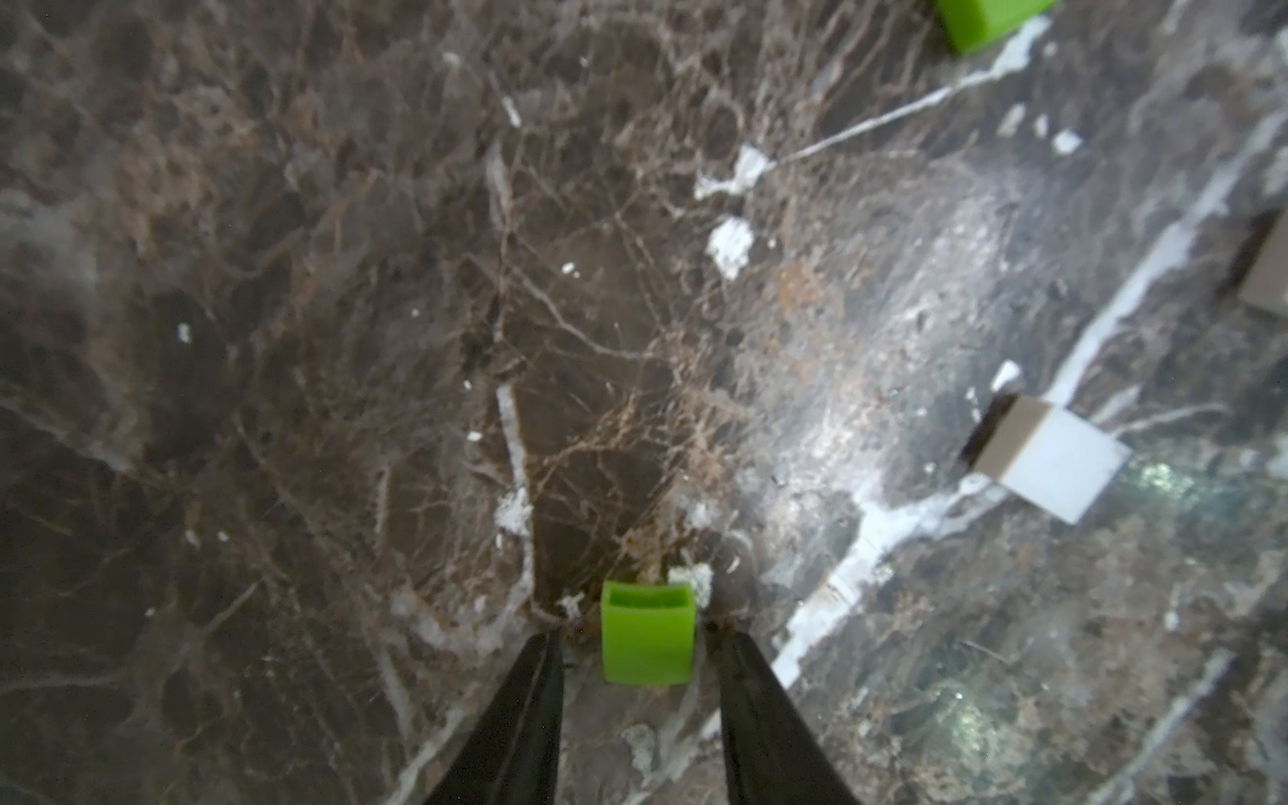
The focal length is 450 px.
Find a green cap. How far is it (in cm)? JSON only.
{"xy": [651, 616], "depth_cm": 8.7}
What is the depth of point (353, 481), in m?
0.091
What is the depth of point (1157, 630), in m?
0.096
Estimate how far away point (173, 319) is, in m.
0.086
